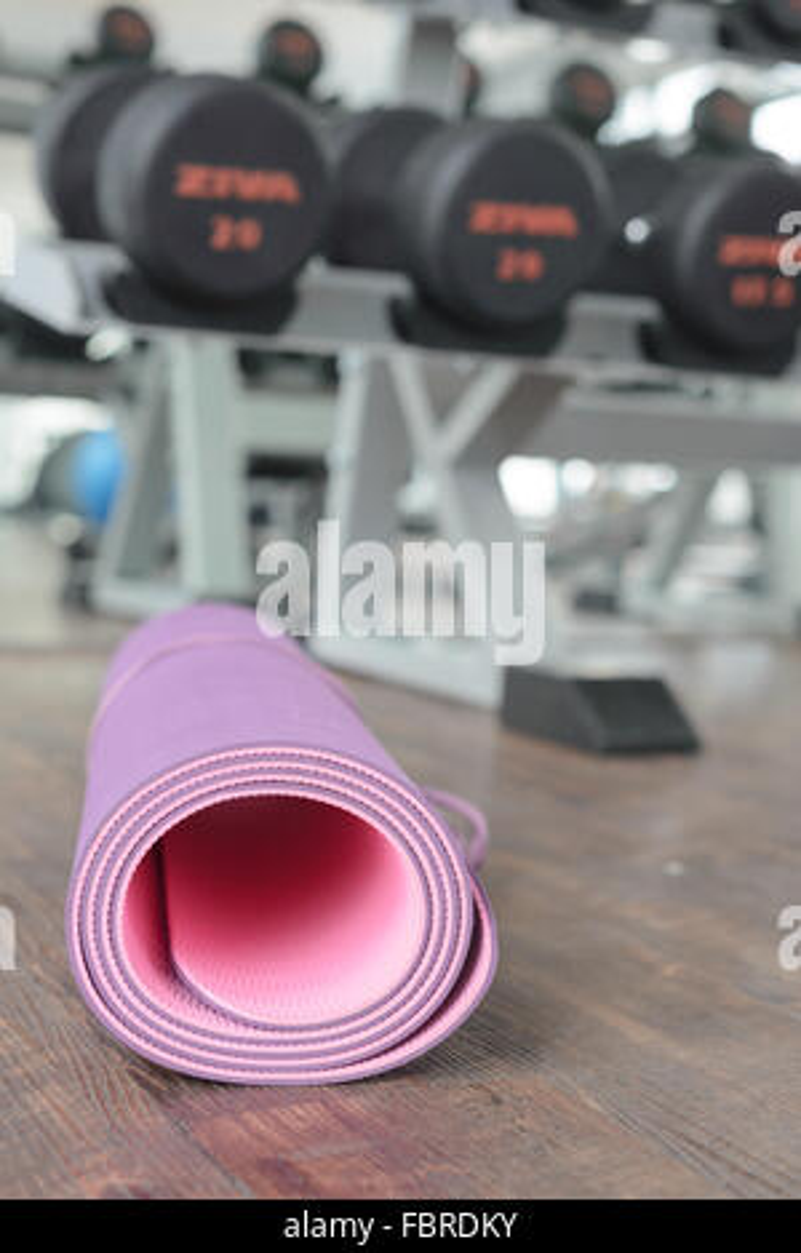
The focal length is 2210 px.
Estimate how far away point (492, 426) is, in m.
1.635
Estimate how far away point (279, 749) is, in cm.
88.6
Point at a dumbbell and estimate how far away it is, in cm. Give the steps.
Location: (471, 212)
Opposite edges: (335, 177), (602, 247)
Size in the image = √((602 - 335)² + (247 - 177)²) = 276 px
True size ≈ 18.0 cm
Depth = focal length · true size / size in the image = 2210 · 18.0 / 276 = 144.1 cm
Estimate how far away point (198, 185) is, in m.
1.366
